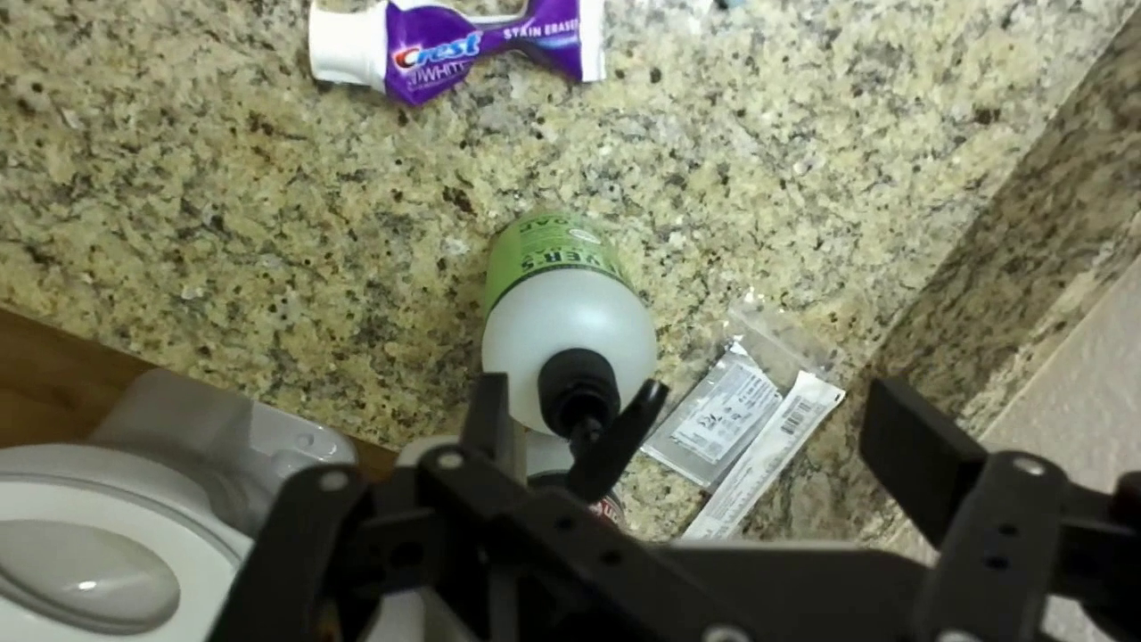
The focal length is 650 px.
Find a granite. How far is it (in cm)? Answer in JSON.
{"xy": [259, 212], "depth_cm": 32.7}
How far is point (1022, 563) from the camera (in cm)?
8.4
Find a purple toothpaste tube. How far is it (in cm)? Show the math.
Location: (402, 47)
Edges: (309, 52), (602, 52)
Size in the image = 602 − 309 = 293 px
Actual size ≈ 12.5 cm
Distance from the camera = focal length × actual size / size in the image = 650 × 12.5 / 293 = 27.7 cm
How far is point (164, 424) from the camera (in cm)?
110.5
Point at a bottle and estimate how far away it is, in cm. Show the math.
Location: (568, 328)
Edges: (485, 371), (631, 288)
Size in the image = √((631 − 485)² + (371 − 288)²) = 168 px
Actual size ≈ 6.3 cm
Distance from the camera = focal length × actual size / size in the image = 650 × 6.3 / 168 = 24.4 cm
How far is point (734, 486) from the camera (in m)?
0.415
